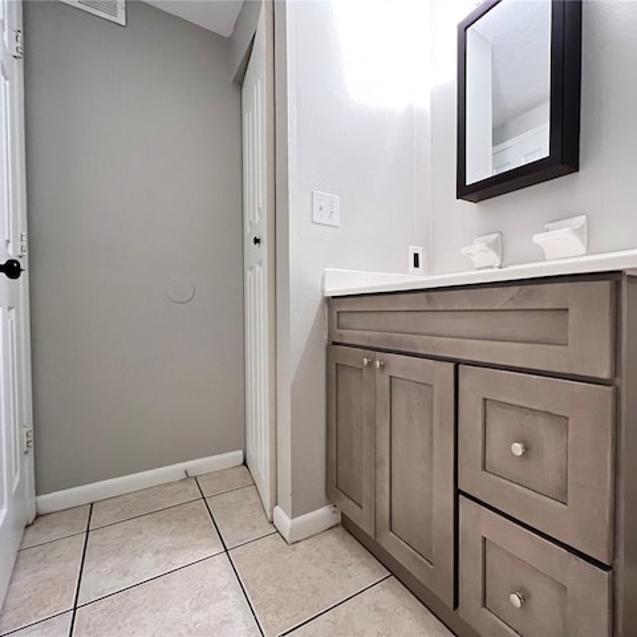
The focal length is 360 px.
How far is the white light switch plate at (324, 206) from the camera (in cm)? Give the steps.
Edge pixels: (326, 192), (326, 226)
Real size ≈ 12.1 cm
Size in the image = 226 − 192 = 34 px
Depth = focal length × real size / size in the image = 360 × 12.1 / 34 = 128.1 cm
